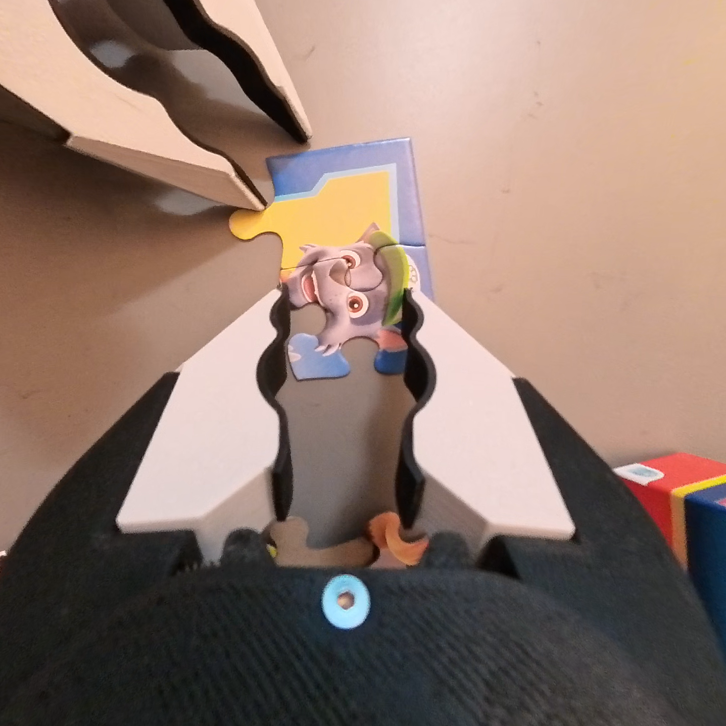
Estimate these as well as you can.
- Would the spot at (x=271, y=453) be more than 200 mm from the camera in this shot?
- no
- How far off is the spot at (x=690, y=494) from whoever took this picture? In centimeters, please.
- 12.9 cm
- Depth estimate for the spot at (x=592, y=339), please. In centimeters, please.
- 16.1 cm
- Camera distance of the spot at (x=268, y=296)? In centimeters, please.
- 12.1 cm
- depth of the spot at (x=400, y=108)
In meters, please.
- 0.148 m
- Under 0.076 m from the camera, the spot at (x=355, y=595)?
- yes
